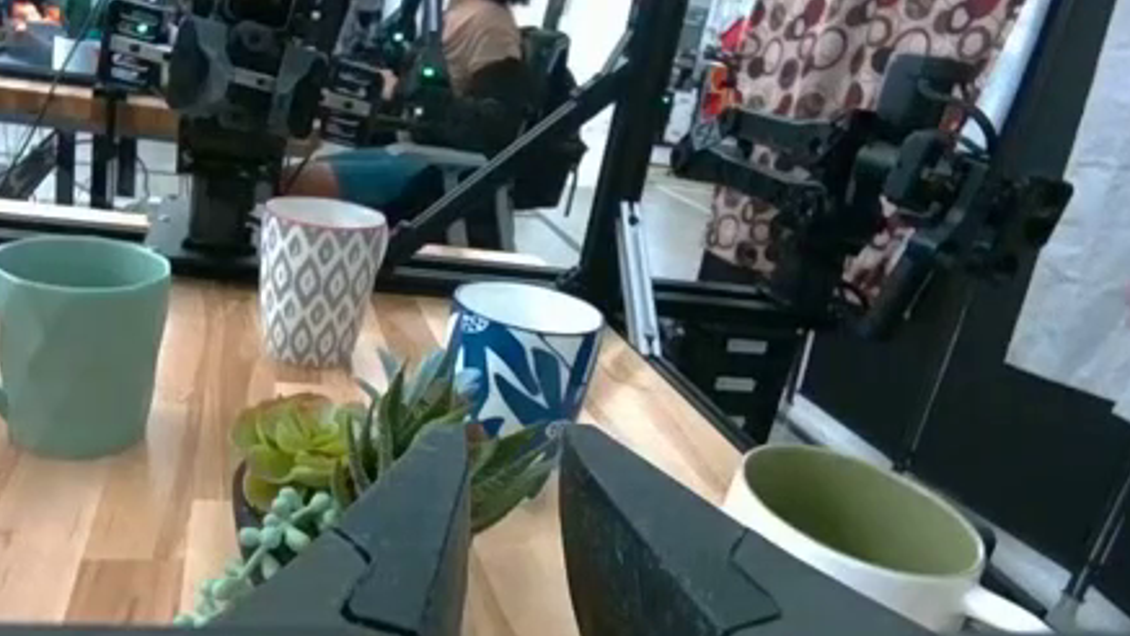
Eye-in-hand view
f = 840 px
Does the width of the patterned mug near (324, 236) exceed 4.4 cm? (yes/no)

Yes

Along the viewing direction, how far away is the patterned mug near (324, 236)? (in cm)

Roughly 55 cm

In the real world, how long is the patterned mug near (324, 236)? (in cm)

Roughly 12 cm

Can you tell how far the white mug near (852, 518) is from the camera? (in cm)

Roughly 38 cm

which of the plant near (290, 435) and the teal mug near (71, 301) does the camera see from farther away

The teal mug

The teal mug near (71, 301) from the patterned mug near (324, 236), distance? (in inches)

Roughly 7 in

